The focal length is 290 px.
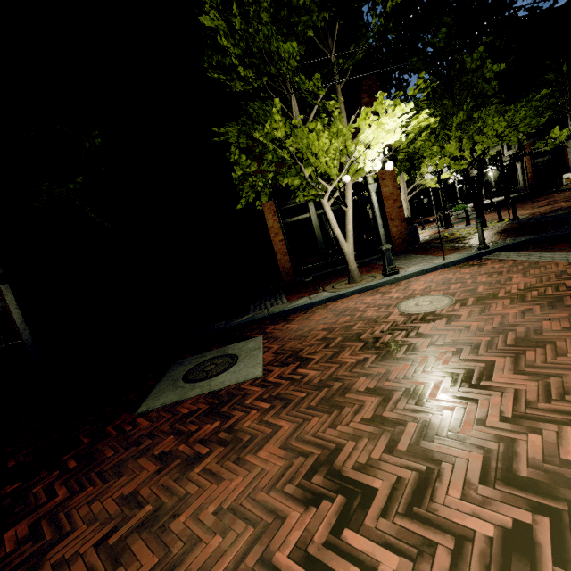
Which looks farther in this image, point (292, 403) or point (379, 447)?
point (292, 403)

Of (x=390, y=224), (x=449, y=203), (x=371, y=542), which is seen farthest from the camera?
(x=449, y=203)

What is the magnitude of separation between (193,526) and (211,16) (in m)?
8.13

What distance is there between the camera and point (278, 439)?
2.94 m

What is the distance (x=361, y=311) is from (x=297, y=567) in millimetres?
4879

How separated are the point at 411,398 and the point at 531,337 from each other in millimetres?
1814

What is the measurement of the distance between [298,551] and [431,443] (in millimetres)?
1306

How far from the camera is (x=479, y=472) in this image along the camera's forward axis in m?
2.02

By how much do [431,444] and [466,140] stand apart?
489 inches

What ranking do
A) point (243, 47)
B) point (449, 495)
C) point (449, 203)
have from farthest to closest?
point (449, 203) → point (243, 47) → point (449, 495)

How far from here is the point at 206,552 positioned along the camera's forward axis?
6.55 feet

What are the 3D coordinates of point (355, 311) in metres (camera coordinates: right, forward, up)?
(1.55, 6.34, -0.58)

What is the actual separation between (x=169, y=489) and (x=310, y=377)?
6.75 feet

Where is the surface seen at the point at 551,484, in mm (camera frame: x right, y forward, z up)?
(1696, 1818, -1264)

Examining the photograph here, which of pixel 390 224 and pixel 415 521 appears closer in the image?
pixel 415 521

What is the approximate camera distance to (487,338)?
3.72 meters

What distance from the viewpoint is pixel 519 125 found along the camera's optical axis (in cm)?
1021

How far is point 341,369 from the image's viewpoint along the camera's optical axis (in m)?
3.99

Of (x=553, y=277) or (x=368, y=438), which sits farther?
(x=553, y=277)

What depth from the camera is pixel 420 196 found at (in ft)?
140

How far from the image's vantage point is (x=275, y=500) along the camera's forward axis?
2254 mm

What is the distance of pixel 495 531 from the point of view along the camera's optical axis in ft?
5.42

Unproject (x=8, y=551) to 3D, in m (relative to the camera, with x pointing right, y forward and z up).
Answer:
(-2.42, 2.49, -2.32)
